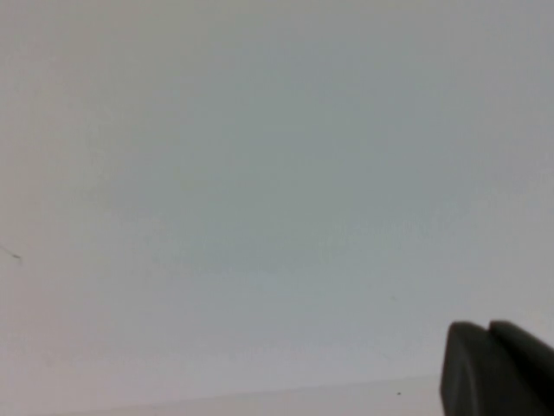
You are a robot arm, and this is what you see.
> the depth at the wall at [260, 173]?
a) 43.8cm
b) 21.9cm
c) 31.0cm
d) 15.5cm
a
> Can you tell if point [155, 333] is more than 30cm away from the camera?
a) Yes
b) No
a
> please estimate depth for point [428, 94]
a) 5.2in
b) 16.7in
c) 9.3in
b
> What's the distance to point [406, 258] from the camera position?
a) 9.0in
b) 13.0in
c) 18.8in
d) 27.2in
c
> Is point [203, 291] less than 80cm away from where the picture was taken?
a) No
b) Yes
b
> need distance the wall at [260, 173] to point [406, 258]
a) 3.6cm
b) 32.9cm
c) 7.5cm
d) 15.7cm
d
